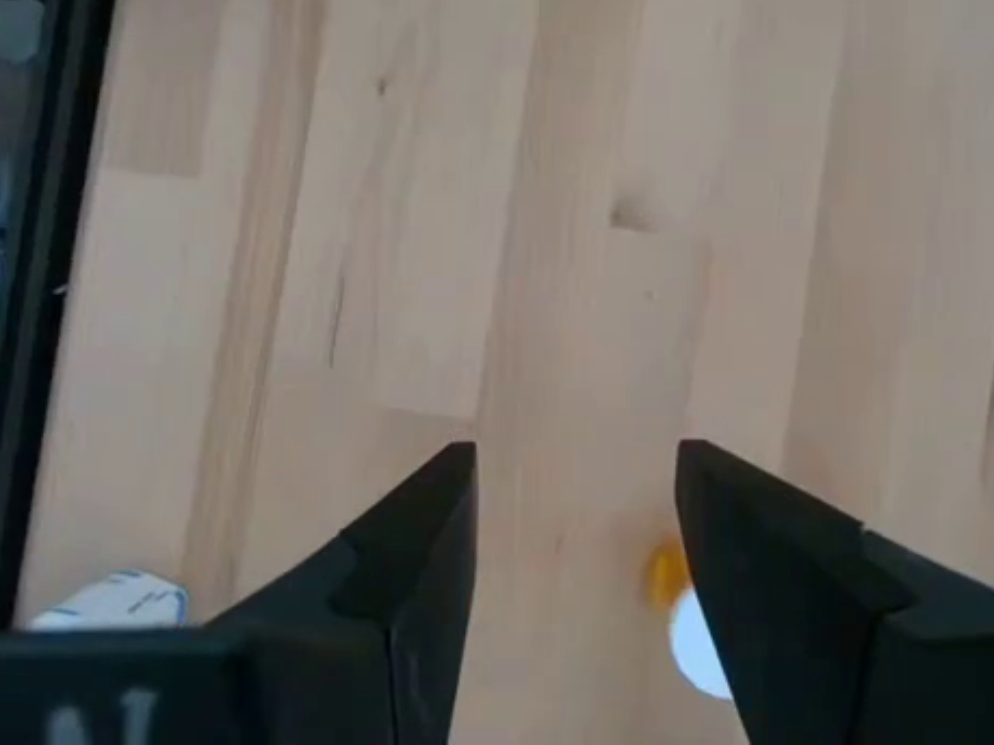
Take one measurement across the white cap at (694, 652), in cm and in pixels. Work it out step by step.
Physical size ≈ 3.3 cm
Endpoints: (676, 602), (709, 694)
Size in pixels = √((709 - 676)² + (694 - 602)²) = 98 px
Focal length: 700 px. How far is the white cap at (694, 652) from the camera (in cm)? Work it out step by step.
Distance from the camera = focal length × physical size / size in pixels = 700 × 3.3 / 98 = 23.6 cm
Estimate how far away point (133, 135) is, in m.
0.316
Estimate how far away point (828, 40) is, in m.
0.319
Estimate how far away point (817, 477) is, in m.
0.315
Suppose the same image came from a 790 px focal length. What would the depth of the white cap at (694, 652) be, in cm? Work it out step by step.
Distance from the camera = focal length × physical size / size in pixels = 790 × 3.3 / 98 = 26.6 cm
